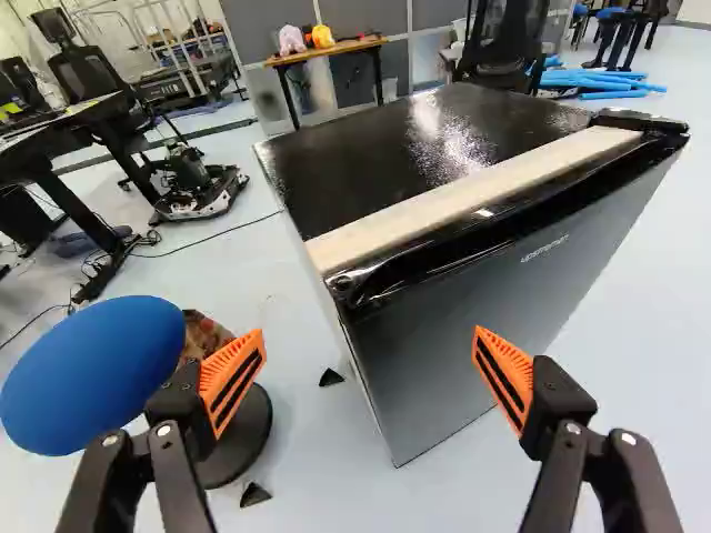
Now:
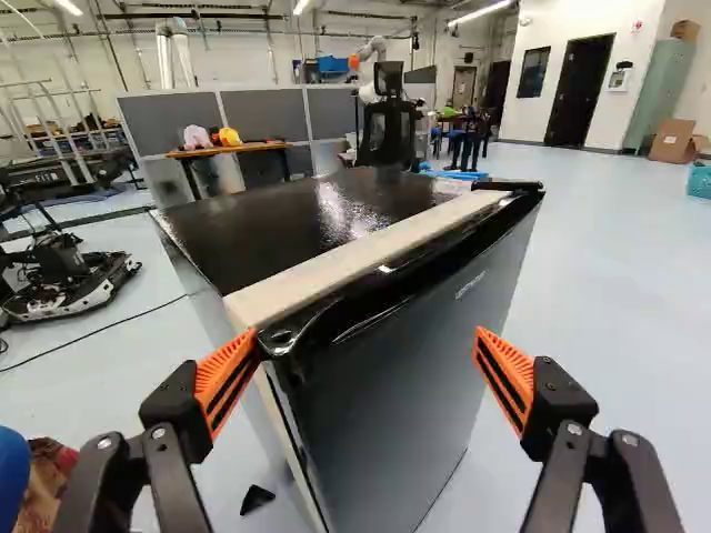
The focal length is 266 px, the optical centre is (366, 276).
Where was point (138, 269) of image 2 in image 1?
[247, 182]
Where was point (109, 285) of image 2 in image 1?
[227, 195]
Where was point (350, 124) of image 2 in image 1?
[461, 7]
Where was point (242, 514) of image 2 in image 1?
[321, 386]
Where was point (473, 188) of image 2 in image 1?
[592, 123]
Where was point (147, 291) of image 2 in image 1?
[255, 202]
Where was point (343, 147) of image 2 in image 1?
[448, 39]
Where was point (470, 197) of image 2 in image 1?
[584, 136]
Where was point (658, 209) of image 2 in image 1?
out of view
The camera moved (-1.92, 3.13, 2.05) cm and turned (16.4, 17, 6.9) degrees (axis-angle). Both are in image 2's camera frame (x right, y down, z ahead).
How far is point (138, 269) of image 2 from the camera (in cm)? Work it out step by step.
In image 1: (247, 182)
Lens distortion: small
Without the rotation = (247, 182) rotated by (-16.4, -17, -6.9) degrees = (137, 274)
Disparity in y = 274 - 269 = 5 px, too small to triangulate
Estimated depth ~ 193.2 cm
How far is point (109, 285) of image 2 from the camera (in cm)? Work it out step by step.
In image 1: (227, 195)
Lens distortion: small
Without the rotation = (227, 195) rotated by (-16.4, -17, -6.9) degrees = (107, 290)
Disparity in y = 290 - 285 = 5 px, too small to triangulate
Estimated depth ~ 160.3 cm
